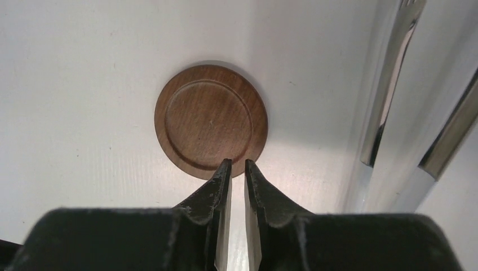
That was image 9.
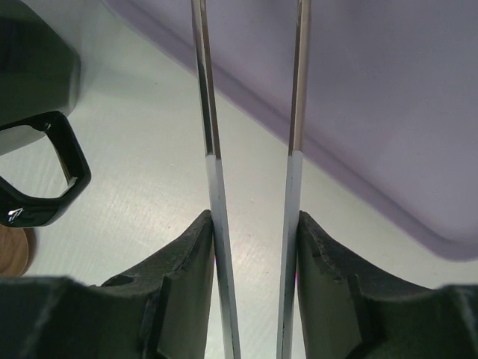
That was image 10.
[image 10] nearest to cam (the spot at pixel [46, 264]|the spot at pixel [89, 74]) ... The spot at pixel [89, 74].
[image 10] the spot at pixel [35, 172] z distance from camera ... 227 mm.
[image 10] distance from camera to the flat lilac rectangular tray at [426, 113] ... 187 mm.
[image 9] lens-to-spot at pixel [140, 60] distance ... 187 mm.
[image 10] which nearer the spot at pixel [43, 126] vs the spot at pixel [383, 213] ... The spot at pixel [43, 126].
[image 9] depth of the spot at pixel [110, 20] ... 183 mm.
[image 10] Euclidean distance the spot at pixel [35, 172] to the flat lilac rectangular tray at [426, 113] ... 258 mm.
